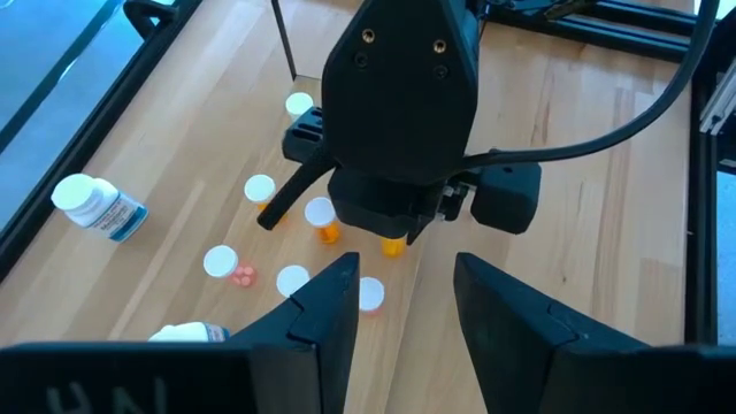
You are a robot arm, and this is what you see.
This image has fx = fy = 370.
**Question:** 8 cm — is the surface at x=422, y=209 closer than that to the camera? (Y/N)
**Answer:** N

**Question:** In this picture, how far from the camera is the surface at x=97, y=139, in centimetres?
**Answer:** 48.2 cm

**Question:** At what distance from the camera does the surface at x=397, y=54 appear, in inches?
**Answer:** 5.2 in

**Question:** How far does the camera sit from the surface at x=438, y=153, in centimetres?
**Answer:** 15.3 cm

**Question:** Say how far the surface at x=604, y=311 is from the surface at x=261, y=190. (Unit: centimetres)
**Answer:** 36.9 cm

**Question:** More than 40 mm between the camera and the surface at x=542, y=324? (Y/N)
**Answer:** Y

